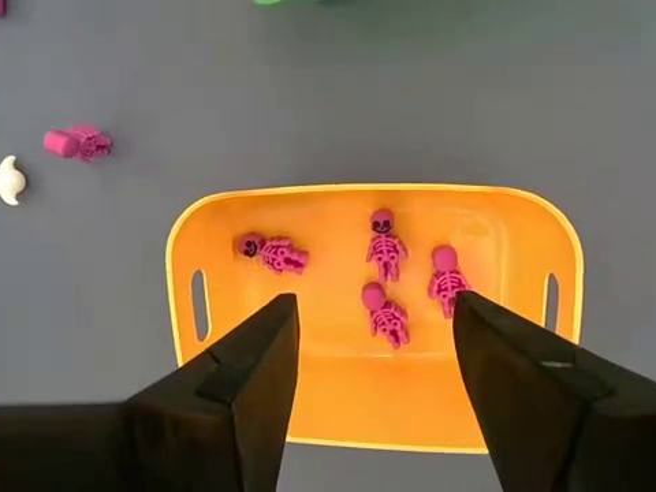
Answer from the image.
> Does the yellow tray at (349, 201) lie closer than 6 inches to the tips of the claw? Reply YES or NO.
YES
